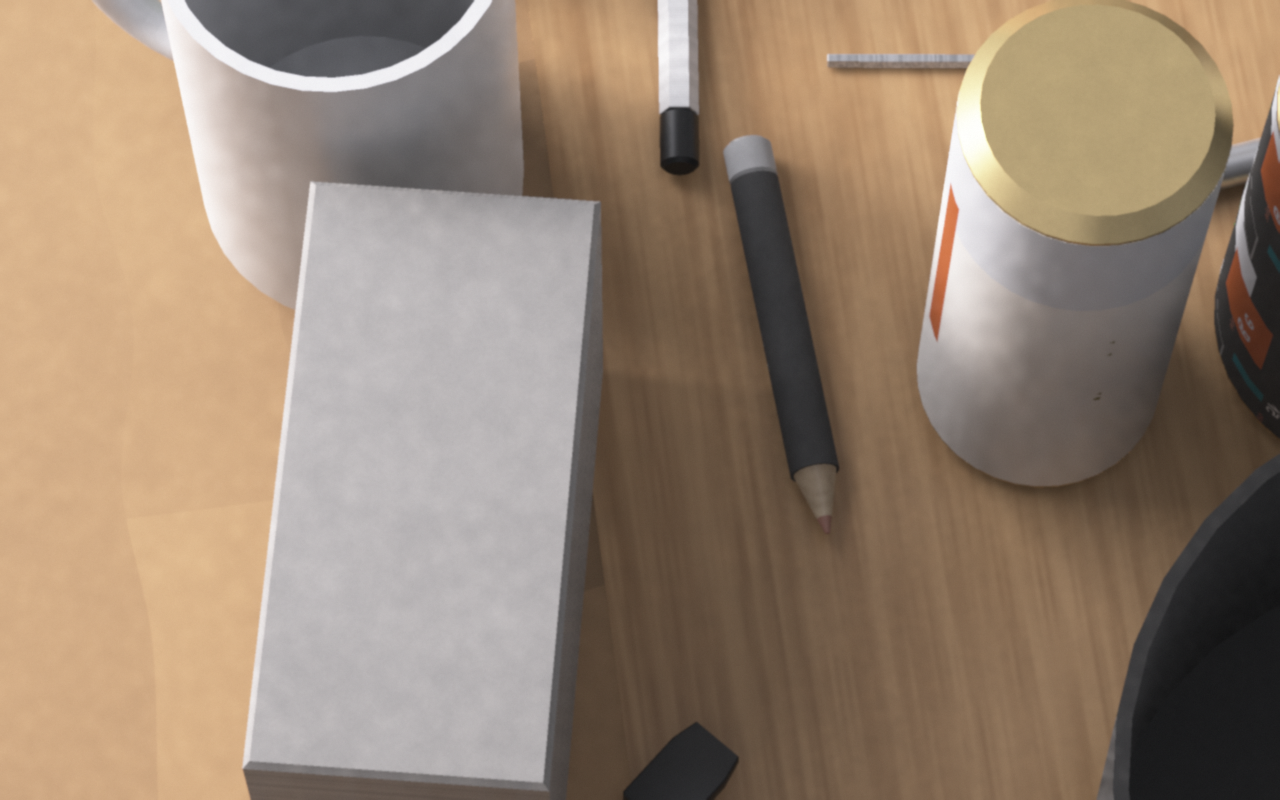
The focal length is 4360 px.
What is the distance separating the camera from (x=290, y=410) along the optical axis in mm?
858

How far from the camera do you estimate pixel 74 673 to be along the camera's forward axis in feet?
3.052

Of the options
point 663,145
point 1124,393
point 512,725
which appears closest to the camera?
point 512,725

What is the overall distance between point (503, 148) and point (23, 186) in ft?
0.386

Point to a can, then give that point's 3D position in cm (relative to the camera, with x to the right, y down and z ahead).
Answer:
(1069, 237), at (8.1, -3.1, 82.6)

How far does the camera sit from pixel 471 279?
34.20 inches

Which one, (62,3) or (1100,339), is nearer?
(1100,339)

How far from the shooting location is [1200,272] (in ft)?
3.171

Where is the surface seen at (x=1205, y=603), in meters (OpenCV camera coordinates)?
(0.115, 0.041, 0.885)

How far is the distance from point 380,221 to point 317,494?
60mm

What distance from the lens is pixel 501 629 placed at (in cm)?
84.0

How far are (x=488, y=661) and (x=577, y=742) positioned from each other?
0.091m

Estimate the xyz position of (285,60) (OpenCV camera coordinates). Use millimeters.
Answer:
(-80, -76, 982)

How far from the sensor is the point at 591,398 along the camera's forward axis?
2.955ft

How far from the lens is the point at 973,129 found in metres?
0.832

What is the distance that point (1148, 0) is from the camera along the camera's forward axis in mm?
992

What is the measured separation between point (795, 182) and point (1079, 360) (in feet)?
0.387

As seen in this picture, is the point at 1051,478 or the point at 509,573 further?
the point at 1051,478
